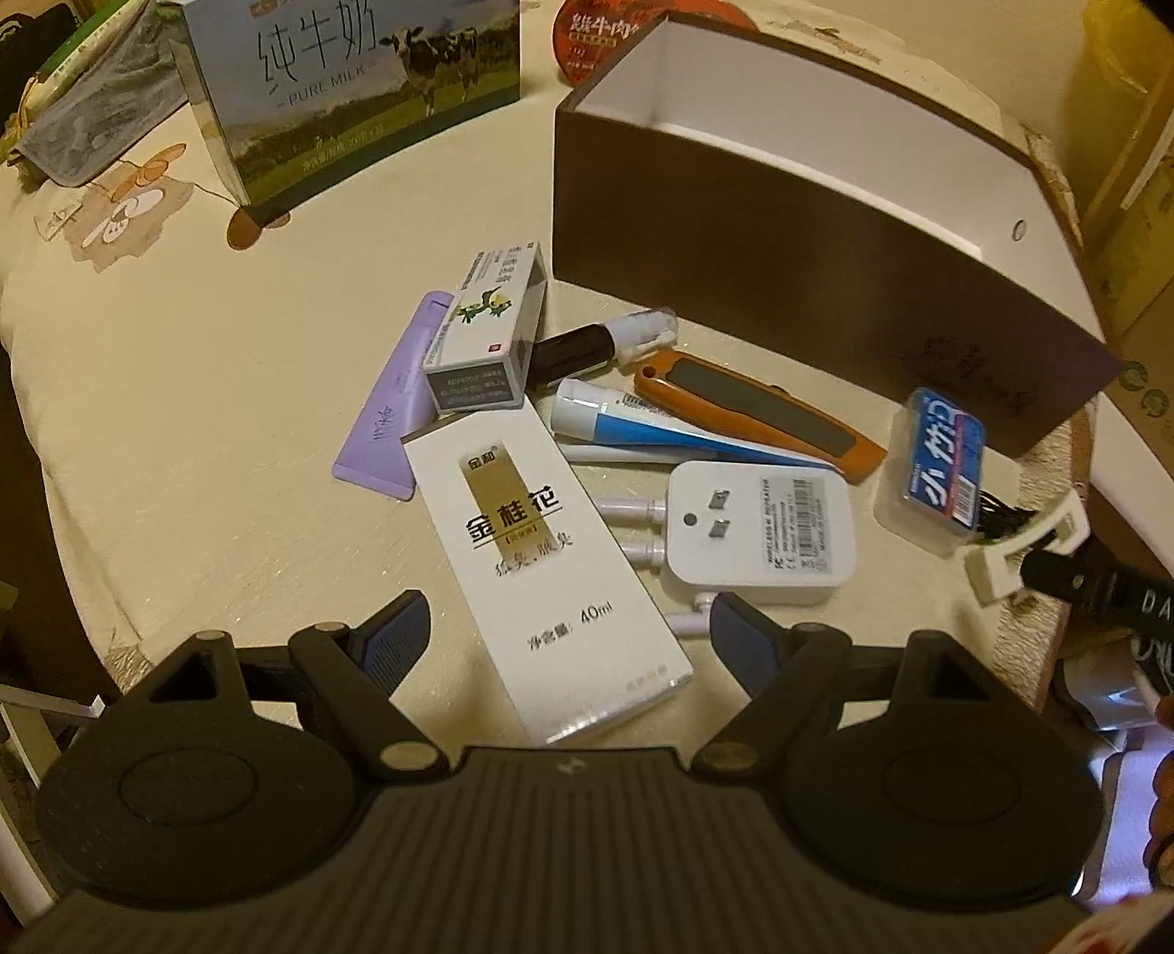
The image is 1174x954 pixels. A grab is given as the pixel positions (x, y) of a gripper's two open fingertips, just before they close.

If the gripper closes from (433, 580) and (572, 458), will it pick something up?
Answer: Yes

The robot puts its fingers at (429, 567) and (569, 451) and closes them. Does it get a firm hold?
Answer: Yes

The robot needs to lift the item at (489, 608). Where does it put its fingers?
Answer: [[404, 509], [583, 467]]

